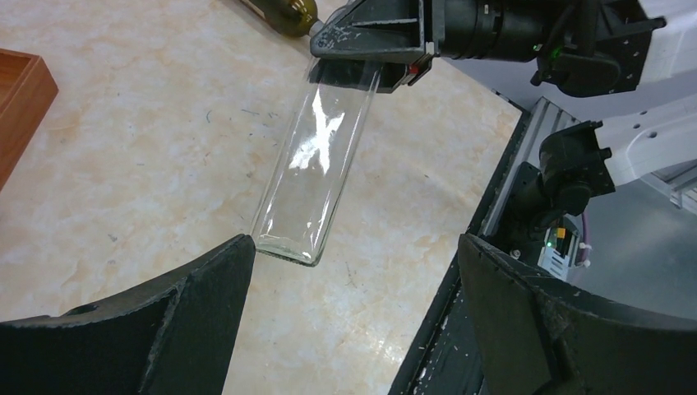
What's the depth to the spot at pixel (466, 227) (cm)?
Roughly 48.6 cm.
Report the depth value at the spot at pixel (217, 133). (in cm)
Depth: 44.9 cm.
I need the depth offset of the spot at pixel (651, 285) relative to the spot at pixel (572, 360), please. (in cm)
Just about 45.6 cm.
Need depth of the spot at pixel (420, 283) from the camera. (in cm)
Roughly 42.2 cm.
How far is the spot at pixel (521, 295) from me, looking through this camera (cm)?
The spot at pixel (521, 295) sits about 9.3 cm away.
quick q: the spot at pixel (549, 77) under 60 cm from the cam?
yes
